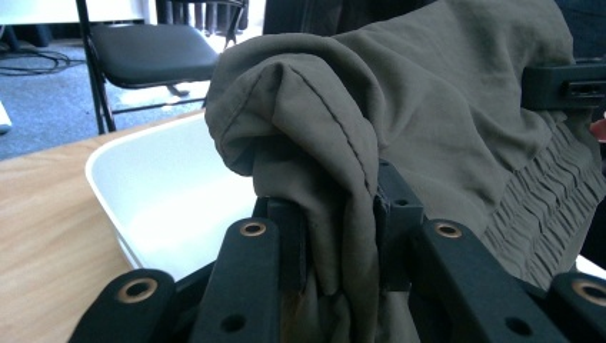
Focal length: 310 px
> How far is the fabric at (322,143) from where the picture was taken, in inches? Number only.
3.0
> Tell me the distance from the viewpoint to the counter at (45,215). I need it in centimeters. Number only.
29.3
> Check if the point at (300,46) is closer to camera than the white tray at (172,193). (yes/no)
yes
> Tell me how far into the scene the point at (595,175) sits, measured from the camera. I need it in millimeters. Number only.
176
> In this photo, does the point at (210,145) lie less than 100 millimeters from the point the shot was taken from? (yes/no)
no
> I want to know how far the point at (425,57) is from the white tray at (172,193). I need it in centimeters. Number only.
26.4
